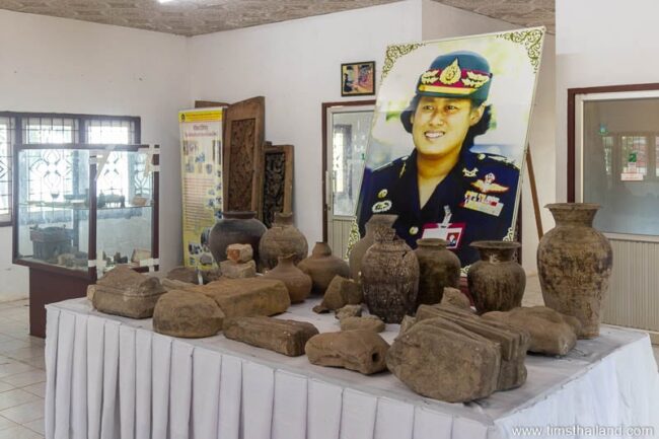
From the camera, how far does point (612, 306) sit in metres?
5.77

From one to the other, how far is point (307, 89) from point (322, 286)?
15.5ft

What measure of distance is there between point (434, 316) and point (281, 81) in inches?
244

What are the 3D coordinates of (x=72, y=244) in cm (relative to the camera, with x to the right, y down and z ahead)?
(-215, 21, 571)

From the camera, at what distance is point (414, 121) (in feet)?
18.9

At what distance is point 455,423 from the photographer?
6.58 feet

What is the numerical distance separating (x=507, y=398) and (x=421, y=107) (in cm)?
387

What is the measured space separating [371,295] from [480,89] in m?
2.85

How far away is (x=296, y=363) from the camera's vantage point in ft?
8.35

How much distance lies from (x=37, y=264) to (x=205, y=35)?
14.2 feet

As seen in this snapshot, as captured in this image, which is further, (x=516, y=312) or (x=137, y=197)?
(x=137, y=197)

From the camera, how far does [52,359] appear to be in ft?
11.3

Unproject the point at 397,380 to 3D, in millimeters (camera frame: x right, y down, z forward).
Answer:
(236, 555, 2354)

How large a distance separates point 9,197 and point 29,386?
360 cm

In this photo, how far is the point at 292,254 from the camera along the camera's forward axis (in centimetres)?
357

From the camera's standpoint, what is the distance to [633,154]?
558cm

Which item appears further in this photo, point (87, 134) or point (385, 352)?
point (87, 134)

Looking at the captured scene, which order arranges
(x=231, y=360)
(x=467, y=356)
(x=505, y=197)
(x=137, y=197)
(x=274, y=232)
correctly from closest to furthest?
(x=467, y=356) → (x=231, y=360) → (x=274, y=232) → (x=505, y=197) → (x=137, y=197)

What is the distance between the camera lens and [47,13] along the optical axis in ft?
25.1

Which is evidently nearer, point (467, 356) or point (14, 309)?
point (467, 356)

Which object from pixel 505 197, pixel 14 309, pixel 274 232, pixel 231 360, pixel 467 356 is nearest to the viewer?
pixel 467 356

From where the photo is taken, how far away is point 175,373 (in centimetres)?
281

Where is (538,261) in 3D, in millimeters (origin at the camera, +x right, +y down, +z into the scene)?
(903, 179, 2947)
